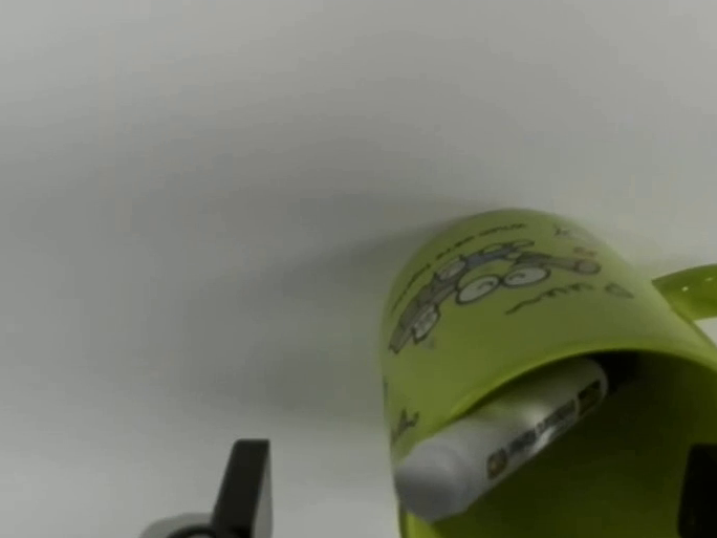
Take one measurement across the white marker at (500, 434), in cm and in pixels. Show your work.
Physical size: about 1.4 cm
Endpoints: (480, 408), (523, 464)
Size in the image = sqrt((523 - 480)^2 + (464 - 408)^2) = 71 px
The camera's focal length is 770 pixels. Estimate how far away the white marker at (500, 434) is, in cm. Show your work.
Distance from the camera = focal length * physical size / size in the image = 770 * 1.4 / 71 = 15.2 cm
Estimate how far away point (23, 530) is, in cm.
29.3
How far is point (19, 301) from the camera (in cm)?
24.8
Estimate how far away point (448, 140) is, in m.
0.224
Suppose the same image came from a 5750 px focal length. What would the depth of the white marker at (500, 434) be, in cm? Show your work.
Distance from the camera = focal length * physical size / size in the image = 5750 * 1.4 / 71 = 113.4 cm
